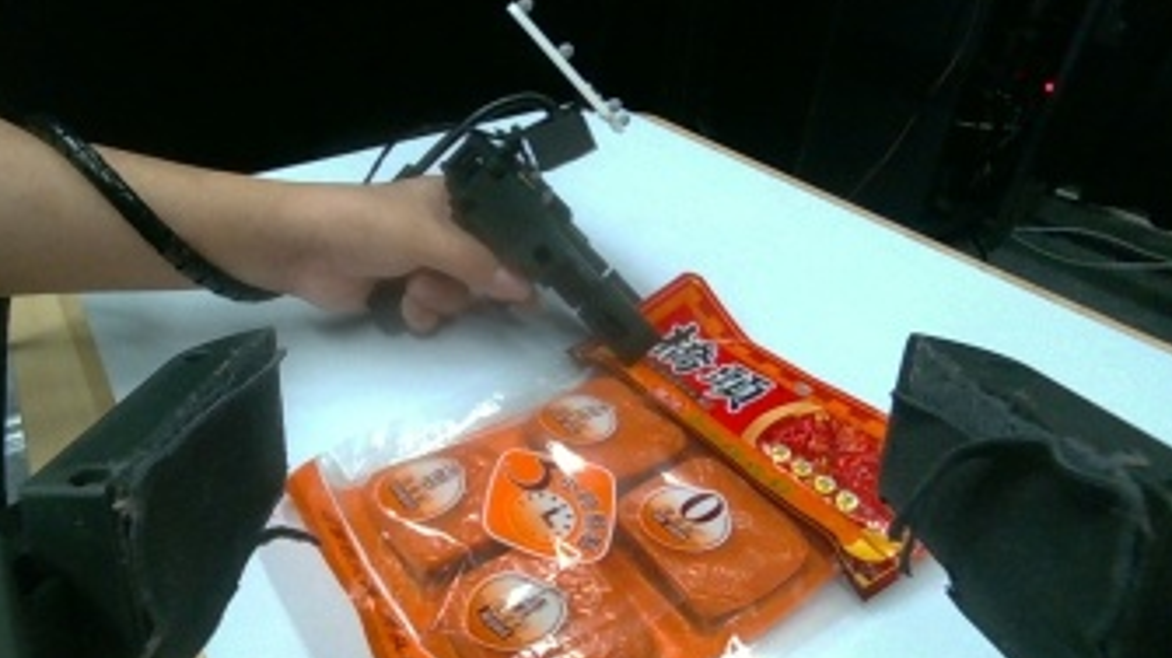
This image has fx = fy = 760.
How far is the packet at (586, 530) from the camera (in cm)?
30.8
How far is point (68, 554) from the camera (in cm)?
6.3
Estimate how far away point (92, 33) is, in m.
1.05
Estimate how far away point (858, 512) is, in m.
0.31
